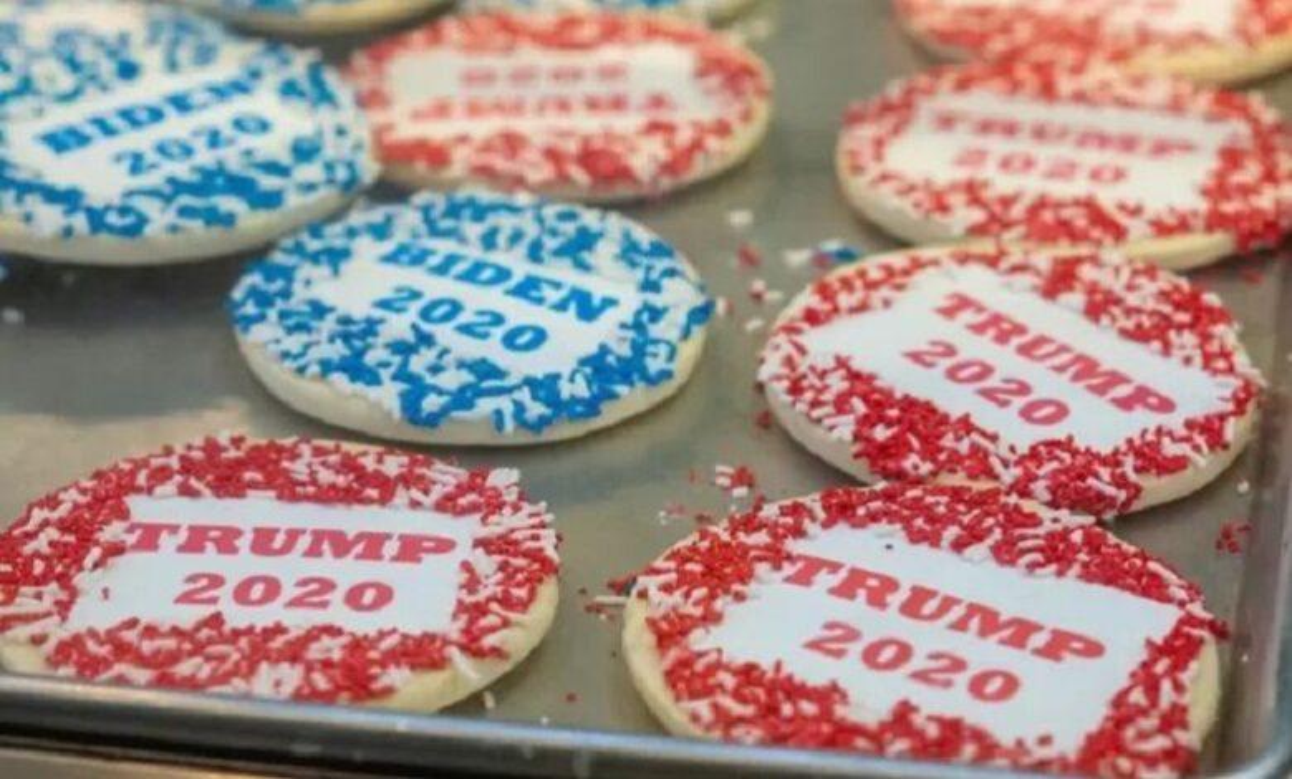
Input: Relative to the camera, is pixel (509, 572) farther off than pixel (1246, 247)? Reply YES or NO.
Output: NO
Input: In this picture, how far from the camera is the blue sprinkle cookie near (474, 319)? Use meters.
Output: about 0.59 m
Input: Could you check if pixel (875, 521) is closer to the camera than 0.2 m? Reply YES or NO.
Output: NO
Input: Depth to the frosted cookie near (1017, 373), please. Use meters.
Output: about 0.58 m
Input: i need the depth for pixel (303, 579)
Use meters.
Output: about 0.52 m
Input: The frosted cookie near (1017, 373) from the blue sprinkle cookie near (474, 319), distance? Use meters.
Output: about 0.10 m
